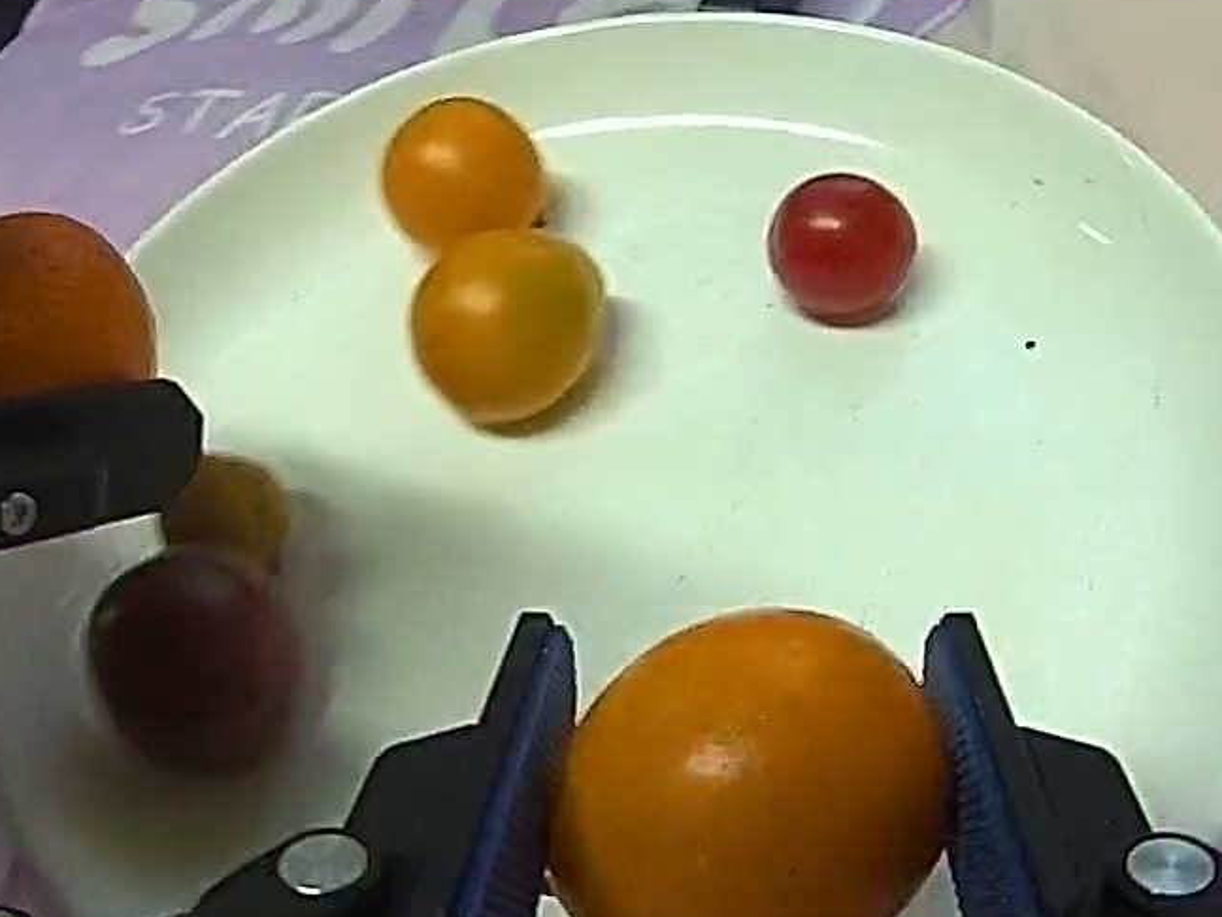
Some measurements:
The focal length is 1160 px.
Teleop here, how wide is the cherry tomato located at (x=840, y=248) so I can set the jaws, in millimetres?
31 millimetres

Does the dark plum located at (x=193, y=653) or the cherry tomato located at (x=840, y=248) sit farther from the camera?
the cherry tomato

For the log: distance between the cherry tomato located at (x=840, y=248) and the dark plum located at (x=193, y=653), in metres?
0.145 metres

